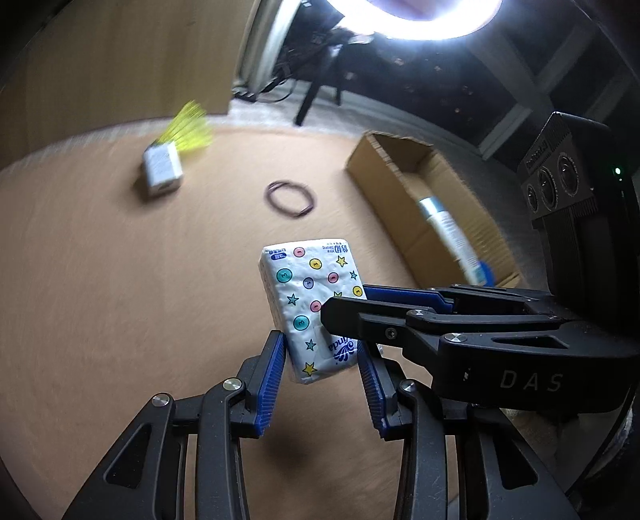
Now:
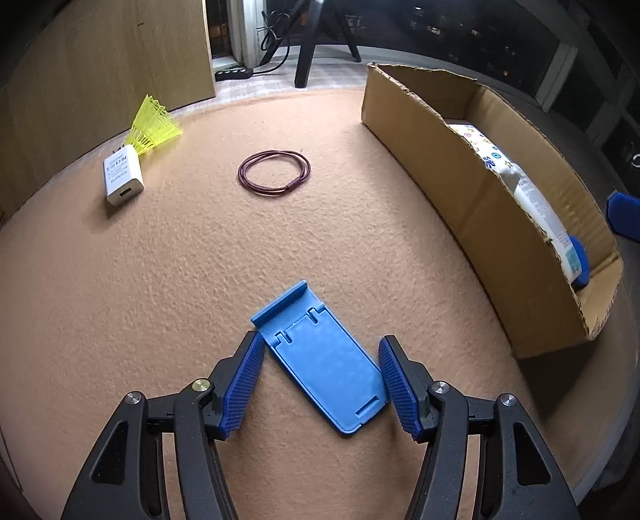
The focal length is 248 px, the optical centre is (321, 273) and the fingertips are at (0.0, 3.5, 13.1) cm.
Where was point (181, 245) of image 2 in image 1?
[224, 243]
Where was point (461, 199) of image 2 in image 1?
[408, 234]
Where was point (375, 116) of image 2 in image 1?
[358, 168]
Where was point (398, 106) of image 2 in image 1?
[377, 167]
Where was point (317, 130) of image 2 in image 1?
[315, 169]
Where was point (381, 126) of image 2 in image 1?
[362, 176]
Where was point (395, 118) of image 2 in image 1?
[374, 174]
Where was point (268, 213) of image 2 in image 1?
[289, 228]
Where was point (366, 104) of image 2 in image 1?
[353, 157]
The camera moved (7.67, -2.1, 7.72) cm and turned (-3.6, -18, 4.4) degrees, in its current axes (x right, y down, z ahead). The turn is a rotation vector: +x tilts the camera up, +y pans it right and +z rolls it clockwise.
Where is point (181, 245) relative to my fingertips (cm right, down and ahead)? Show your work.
In image 1: (224, 243)
Lens distortion: too large to triangulate
Estimated depth: about 14.7 cm
Right of the camera: about -9.4 cm
Down from the camera: about -1.9 cm
From the fingertips = (right, down, depth) - fingertips = (-9.4, -1.9, 14.7) - (0.0, 3.5, 13.1) = (-9.4, -5.4, 1.6) cm
Between the fingers? no
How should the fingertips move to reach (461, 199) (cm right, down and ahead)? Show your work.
In image 1: (408, 234)
Lens distortion: too large to triangulate
Estimated depth: about 13.6 cm
Right of the camera: about 9.0 cm
Down from the camera: about -4.8 cm
From the fingertips = (right, down, depth) - fingertips = (9.0, -4.8, 13.6) - (0.0, 3.5, 13.1) = (9.0, -8.3, 0.5) cm
Between the fingers? no
